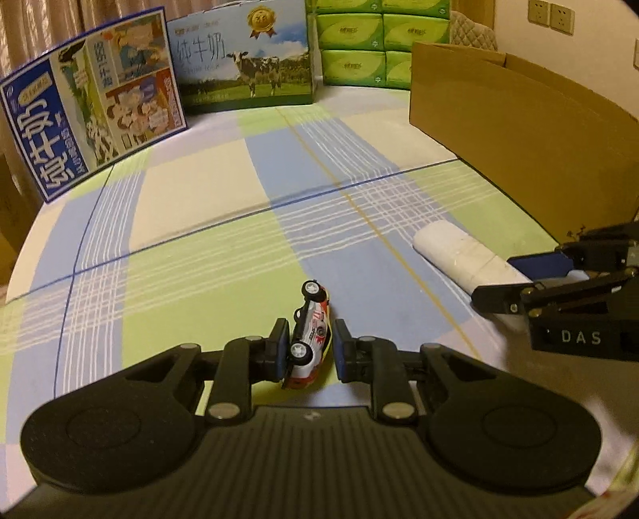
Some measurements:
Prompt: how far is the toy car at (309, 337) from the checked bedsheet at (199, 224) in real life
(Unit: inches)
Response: They're about 7.0 in apart.

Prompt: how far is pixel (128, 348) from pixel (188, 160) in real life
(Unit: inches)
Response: They're about 10.5 in apart.

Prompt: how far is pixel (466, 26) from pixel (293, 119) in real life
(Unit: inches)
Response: They're about 25.9 in apart.

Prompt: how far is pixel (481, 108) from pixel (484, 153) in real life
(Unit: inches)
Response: They're about 2.0 in apart.

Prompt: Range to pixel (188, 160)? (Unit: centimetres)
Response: I'd say 35.9 cm.

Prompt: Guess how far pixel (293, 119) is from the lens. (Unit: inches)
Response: The depth is 16.7 in.

